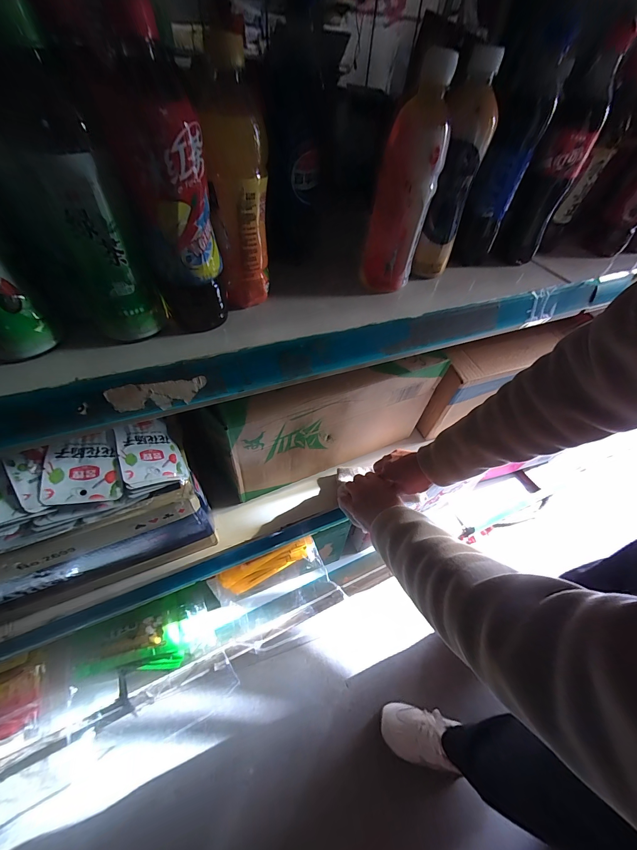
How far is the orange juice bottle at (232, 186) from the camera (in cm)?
31.6
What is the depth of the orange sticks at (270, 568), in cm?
58.4
